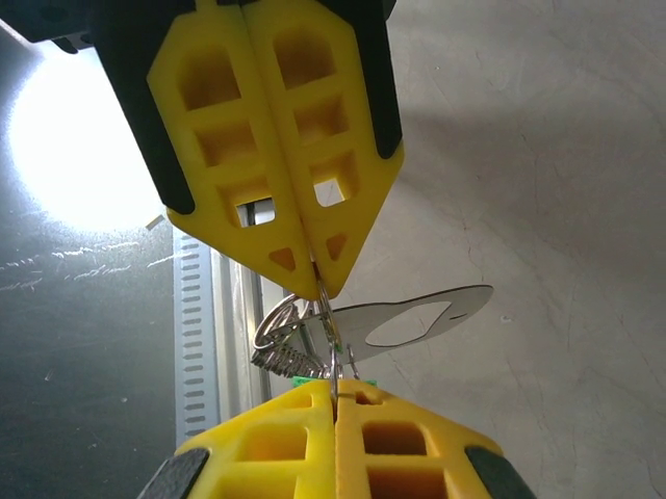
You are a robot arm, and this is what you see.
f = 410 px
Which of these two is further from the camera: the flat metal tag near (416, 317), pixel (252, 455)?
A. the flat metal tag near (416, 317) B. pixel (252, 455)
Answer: A.
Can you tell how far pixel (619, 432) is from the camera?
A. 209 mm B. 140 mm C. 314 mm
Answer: C.
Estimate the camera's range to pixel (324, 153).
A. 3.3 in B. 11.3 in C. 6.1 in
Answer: A.
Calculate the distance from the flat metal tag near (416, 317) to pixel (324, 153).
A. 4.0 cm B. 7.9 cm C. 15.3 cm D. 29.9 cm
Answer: D.
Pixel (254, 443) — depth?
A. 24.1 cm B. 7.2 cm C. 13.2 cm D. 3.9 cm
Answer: B.
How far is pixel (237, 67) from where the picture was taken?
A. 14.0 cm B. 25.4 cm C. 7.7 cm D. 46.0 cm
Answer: C.
